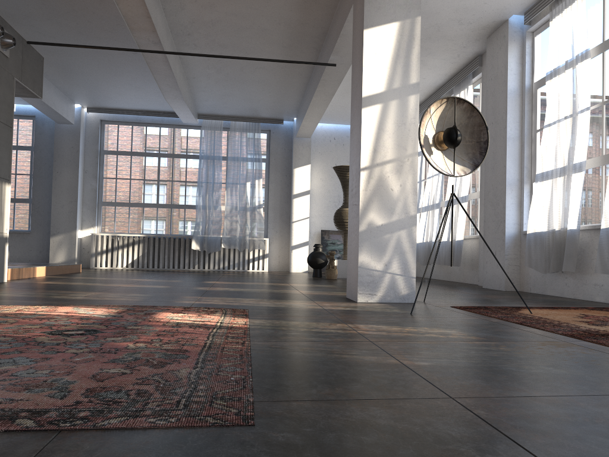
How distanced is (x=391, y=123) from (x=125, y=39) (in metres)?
5.78

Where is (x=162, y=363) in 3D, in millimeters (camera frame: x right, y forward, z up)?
(-650, 2076, -486)

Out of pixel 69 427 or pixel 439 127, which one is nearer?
pixel 69 427

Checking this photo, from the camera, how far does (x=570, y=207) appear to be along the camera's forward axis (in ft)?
20.6

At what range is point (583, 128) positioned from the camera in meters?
6.26

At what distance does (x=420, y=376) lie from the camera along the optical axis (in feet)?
6.47

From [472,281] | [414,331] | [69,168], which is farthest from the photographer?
[69,168]

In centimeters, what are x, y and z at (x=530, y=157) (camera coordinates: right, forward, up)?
(294, 761, 118)

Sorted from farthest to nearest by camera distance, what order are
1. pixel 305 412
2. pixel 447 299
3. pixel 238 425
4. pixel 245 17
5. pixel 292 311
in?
pixel 245 17 → pixel 447 299 → pixel 292 311 → pixel 305 412 → pixel 238 425

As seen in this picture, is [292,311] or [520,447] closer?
[520,447]

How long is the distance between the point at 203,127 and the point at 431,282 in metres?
7.29

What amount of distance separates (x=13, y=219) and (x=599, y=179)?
12810mm

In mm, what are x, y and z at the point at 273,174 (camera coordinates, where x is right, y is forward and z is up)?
(-1423, 13954, 1731)

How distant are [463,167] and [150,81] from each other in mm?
8263

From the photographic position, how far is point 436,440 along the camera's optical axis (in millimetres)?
1291

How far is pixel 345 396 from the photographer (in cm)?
167

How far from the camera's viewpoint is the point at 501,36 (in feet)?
25.9

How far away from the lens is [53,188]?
12769 millimetres

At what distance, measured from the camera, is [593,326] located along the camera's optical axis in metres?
3.57

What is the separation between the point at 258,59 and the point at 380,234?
4.06 metres

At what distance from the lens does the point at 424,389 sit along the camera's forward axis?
1.79 metres

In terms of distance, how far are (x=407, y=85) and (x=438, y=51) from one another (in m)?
4.20

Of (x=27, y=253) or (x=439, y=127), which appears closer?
(x=439, y=127)
